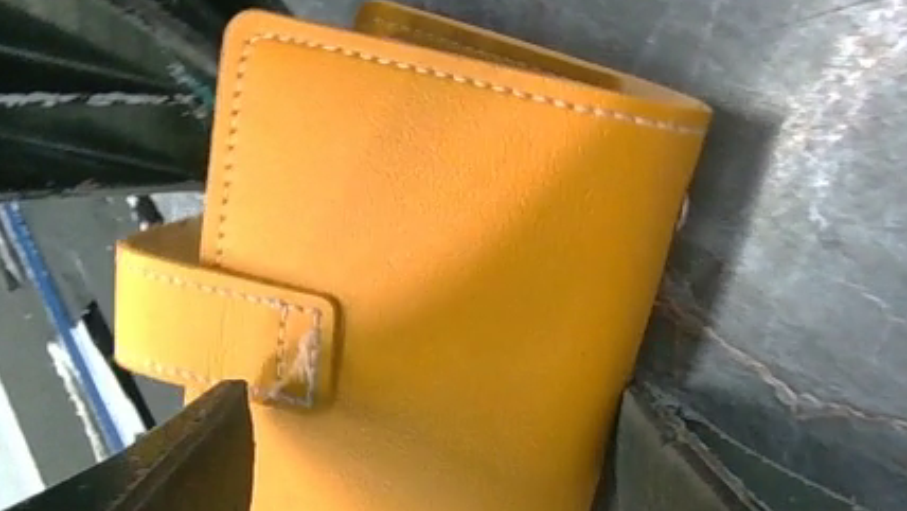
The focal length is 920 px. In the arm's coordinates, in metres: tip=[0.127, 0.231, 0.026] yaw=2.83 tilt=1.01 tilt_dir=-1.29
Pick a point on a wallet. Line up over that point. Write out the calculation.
Wallet: at (407, 278)
Going straight down, the gripper lands at: (434, 396)
Error right in the picture ≈ 0.002 m
Error up in the picture ≈ 0.021 m
Picture right, in the arm's axes = (cos(yaw), sin(yaw)) = (cos(2.83), sin(2.83)) = (-0.952, 0.307)
Picture up, in the arm's axes = (-sin(yaw), cos(yaw)) = (-0.307, -0.952)
Move = error right · picture right + error up · picture up = 0.002 · (-0.952, 0.307) + 0.021 · (-0.307, -0.952) = (-0.008, -0.019) m
Target = tip + move = (0.127, 0.231) + (-0.008, -0.019) = (0.119, 0.212) m
Distance to move = √((-0.008)² + (-0.019)²) = 0.021 m
Lined up to begin with (within 0.02 m)? 0.021 ≥ 0.02, so no
